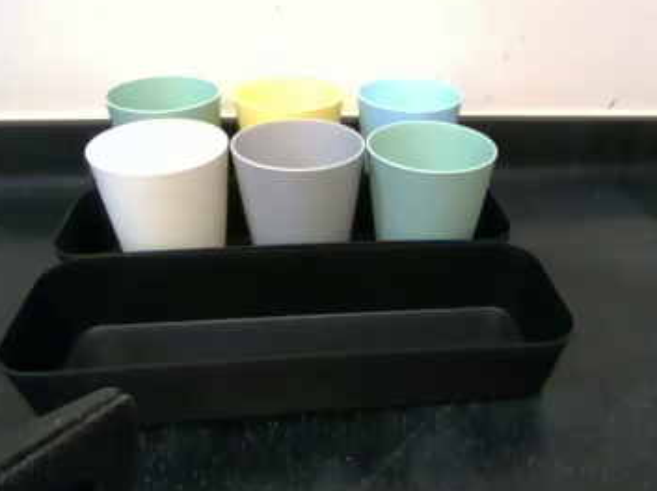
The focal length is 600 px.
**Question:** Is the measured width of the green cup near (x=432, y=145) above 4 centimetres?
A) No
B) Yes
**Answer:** B) Yes

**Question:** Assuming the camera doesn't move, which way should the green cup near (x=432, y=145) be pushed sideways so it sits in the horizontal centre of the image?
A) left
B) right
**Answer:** A) left

